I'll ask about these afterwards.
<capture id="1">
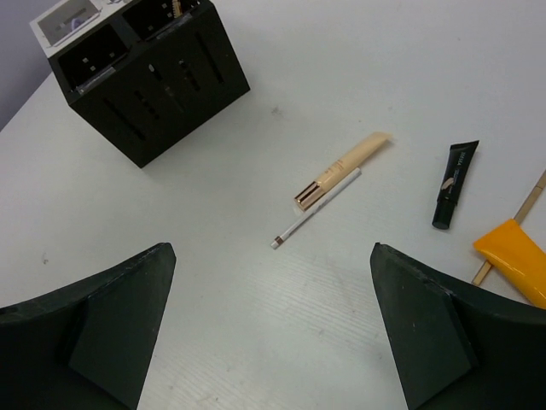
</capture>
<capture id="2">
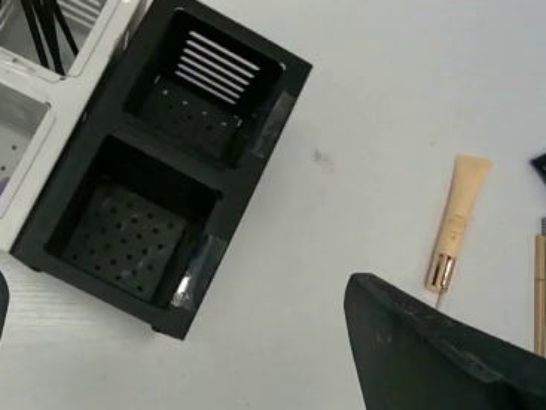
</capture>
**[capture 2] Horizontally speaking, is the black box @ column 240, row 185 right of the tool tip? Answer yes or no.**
yes

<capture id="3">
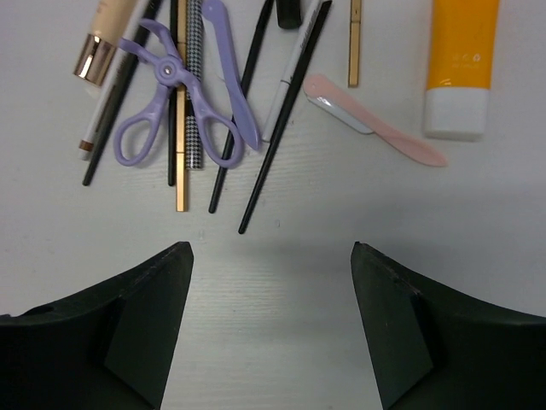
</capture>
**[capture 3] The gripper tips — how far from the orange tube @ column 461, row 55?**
16.2 cm from the fingertips.

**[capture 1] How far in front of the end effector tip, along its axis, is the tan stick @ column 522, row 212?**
About 11.2 cm.

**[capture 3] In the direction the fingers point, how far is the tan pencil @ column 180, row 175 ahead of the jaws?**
About 8.0 cm, forward only.

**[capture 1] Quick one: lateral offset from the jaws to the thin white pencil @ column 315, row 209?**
That's 4.7 cm right.

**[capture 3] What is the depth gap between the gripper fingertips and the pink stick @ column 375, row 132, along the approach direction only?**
9.4 cm from the fingertips.

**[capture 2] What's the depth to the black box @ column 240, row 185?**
Its depth is about 34.1 cm.

